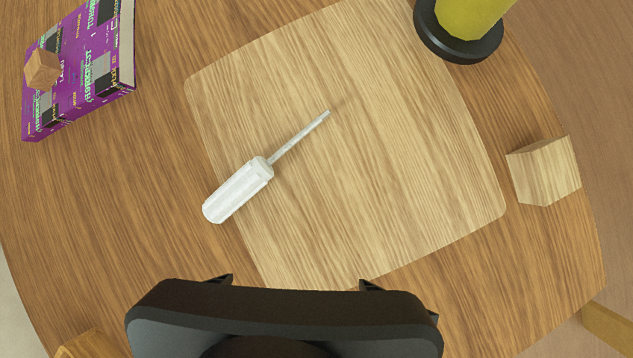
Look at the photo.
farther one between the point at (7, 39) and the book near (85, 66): the point at (7, 39)
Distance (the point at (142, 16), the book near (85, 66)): 91 millimeters
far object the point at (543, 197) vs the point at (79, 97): the point at (79, 97)
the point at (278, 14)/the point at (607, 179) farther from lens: the point at (607, 179)
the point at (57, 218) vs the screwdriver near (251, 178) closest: the screwdriver near (251, 178)
